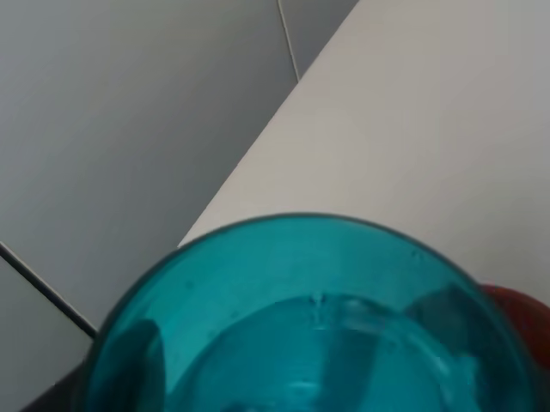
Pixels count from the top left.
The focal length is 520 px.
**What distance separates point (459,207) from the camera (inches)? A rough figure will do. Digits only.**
15

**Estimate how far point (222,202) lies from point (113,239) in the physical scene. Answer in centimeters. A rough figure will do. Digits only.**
14

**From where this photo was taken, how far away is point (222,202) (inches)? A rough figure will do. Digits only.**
17

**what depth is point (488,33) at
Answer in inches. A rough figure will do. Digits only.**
20

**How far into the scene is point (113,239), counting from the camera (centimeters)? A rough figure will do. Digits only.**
51

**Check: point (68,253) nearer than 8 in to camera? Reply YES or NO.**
NO

